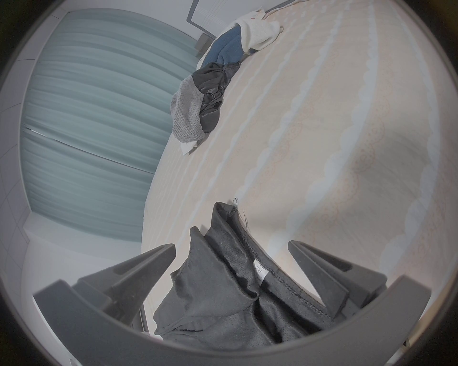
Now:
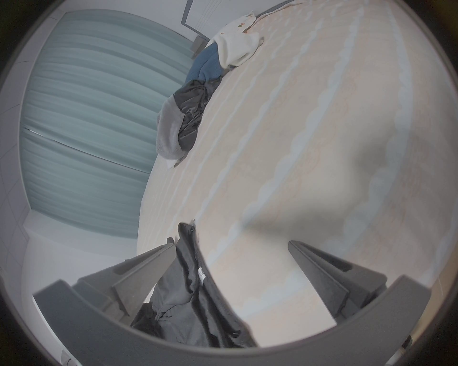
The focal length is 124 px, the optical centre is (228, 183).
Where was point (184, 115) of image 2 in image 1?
[203, 95]
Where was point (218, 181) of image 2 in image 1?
[270, 144]
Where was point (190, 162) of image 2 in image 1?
[215, 141]
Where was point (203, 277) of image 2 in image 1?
[264, 272]
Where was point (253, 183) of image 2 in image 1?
[327, 133]
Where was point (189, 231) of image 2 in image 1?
[230, 213]
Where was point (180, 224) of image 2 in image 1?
[217, 204]
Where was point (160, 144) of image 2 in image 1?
[178, 123]
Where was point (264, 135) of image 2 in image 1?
[323, 91]
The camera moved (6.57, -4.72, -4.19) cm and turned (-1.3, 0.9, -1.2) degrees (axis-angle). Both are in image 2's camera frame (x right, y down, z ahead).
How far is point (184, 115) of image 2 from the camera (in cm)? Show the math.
Match in image 1: (203, 95)
Lens distortion: too large to triangulate
Depth ≈ 33.3 cm
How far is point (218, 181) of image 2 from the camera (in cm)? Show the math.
Match in image 1: (270, 144)
Lens distortion: small
With the camera's turn undone = (270, 144) rotated by (1.3, -0.9, 1.2) degrees = (269, 142)
Disparity in x = 269 - 218 = 51 px
Pixels from centre = 269 - 228 = 41 px
Depth = (focal length · move right - pixels from centre · move ahead) / disparity = (124 · 6.57 - 41 · (-4.19)) / 51 = (814.68 - (-171.79)) / 51 = 986.47 / 51 = 19.3 cm
